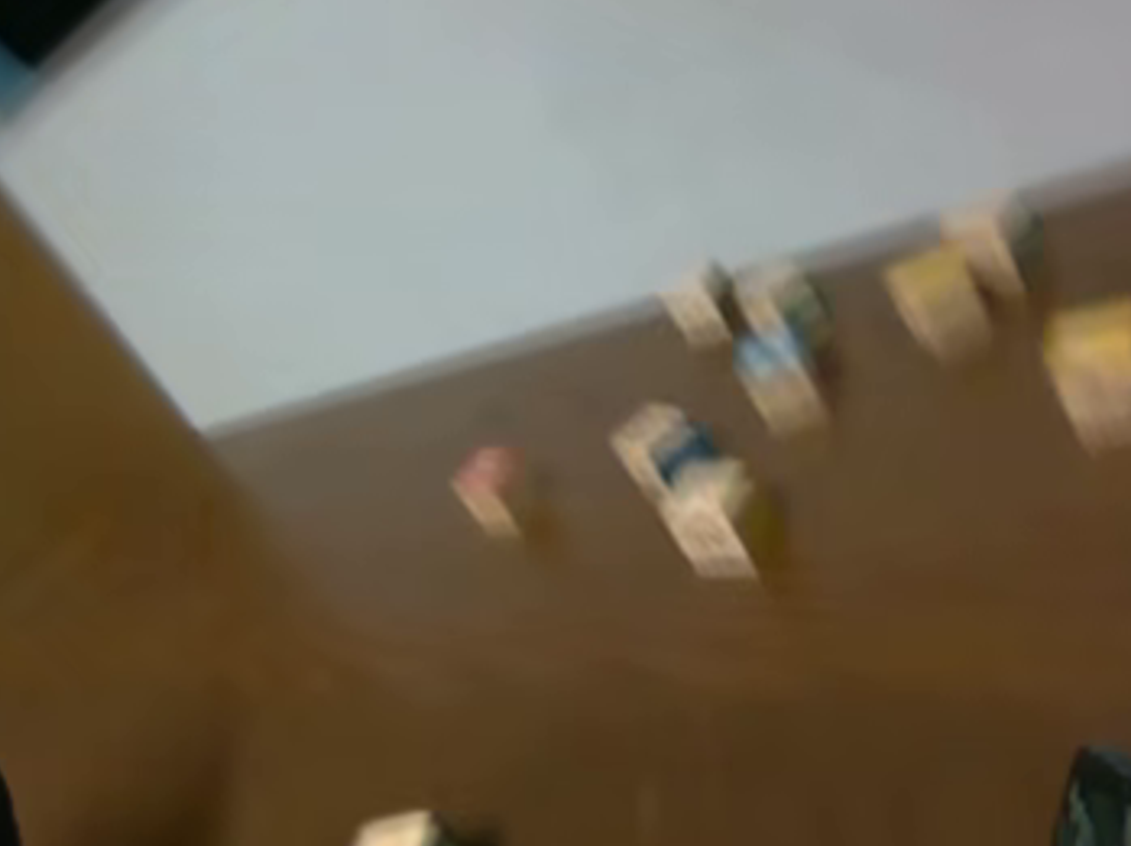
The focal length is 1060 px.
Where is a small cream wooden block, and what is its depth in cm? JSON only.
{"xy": [1096, 341], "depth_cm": 37.8}
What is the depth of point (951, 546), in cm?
37.6
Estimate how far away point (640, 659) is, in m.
0.42
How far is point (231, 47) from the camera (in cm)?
77.3
